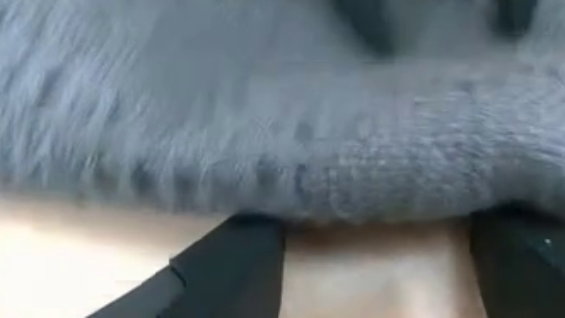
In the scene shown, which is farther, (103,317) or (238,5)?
(238,5)

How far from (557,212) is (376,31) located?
59mm

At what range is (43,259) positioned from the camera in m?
0.116

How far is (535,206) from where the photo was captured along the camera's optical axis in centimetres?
8.8

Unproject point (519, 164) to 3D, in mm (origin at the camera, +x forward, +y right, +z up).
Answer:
(86, 38, -1)

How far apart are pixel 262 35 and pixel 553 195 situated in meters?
0.071

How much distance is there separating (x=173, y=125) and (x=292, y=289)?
0.038 m

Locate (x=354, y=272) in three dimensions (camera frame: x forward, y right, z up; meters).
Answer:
(0.107, 0.014, -0.022)

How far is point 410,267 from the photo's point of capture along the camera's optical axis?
0.107 metres

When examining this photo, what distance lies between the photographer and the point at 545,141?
0.087m

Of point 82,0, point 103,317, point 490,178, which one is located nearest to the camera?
point 103,317

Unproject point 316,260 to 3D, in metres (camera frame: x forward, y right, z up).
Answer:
(0.108, 0.007, -0.019)

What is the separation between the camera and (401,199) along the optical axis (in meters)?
0.091

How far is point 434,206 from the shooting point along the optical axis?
9.0cm

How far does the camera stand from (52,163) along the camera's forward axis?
0.106m

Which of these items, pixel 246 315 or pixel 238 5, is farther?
pixel 238 5

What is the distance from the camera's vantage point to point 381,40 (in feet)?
0.412

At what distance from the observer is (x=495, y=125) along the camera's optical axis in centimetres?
8.9

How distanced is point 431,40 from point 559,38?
0.103ft

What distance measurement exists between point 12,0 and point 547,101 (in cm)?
11.0

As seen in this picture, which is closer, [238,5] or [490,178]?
[490,178]

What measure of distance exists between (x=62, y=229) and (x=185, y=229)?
0.025m

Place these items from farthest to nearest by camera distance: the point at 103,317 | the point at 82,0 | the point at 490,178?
the point at 82,0, the point at 490,178, the point at 103,317
